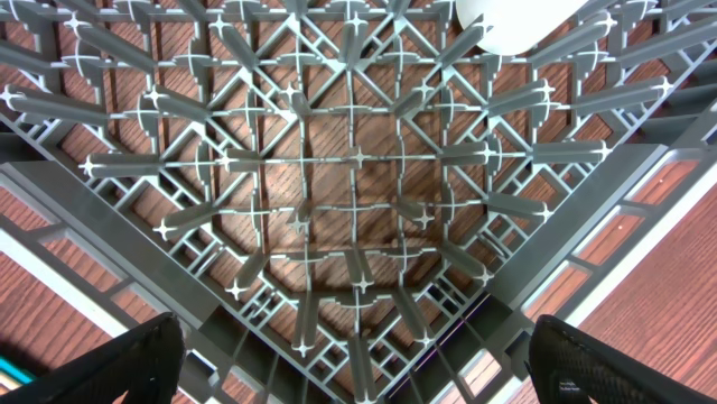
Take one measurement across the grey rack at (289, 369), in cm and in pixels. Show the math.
Actual size ≈ 40.8 cm
Edges: (26, 201), (694, 201)
Size in pixels = 694 - 26 = 668 px
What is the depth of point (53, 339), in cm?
29.5
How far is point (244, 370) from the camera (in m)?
0.24
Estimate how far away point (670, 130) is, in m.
0.27
